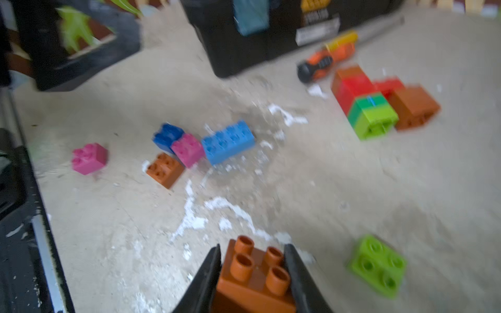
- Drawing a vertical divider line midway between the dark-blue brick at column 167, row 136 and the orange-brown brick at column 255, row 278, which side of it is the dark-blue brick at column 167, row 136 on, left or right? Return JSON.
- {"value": "left"}
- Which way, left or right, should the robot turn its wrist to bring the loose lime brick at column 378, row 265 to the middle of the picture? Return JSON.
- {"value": "right"}
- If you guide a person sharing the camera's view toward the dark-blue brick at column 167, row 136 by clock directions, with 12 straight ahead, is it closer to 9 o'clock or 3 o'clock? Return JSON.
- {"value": "9 o'clock"}
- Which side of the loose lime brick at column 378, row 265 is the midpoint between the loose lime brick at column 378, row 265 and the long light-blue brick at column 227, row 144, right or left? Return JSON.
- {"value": "left"}
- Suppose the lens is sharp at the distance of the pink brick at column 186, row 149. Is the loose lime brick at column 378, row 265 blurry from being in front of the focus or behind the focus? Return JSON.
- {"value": "in front of the focus"}
